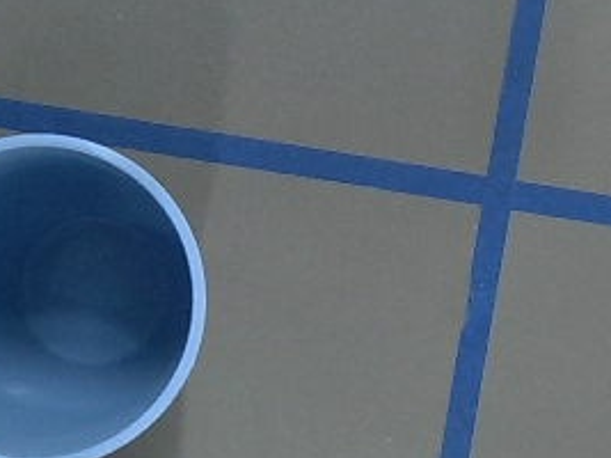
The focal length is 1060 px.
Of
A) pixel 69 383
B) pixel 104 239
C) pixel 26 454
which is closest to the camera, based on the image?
pixel 26 454

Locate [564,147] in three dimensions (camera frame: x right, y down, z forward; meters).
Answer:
(0.087, -0.027, 0.363)

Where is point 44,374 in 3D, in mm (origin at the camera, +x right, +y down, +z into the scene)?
(-82, 46, 328)

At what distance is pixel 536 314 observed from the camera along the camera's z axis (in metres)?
0.362

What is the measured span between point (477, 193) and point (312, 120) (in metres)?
0.061

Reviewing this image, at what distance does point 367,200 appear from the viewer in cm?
35.8

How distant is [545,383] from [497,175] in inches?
2.87

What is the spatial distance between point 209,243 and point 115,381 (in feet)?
0.186

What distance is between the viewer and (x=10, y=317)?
1.102 ft

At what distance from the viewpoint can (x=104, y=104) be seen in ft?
1.153

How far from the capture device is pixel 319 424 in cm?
35.6

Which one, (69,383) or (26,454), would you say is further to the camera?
(69,383)

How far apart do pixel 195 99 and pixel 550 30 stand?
122 millimetres

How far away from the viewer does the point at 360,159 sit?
0.358 metres

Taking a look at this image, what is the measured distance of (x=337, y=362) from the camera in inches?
14.05

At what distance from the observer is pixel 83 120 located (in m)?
0.351

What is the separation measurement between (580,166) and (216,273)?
12.9 centimetres

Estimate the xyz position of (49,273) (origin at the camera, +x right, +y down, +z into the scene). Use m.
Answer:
(-0.085, 0.015, 0.347)

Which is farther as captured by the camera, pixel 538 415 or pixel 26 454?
pixel 538 415

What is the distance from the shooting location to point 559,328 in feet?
1.190

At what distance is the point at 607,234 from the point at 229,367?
136 millimetres

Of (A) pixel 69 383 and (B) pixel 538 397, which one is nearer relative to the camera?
(A) pixel 69 383

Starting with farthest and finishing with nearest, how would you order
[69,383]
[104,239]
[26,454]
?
1. [104,239]
2. [69,383]
3. [26,454]
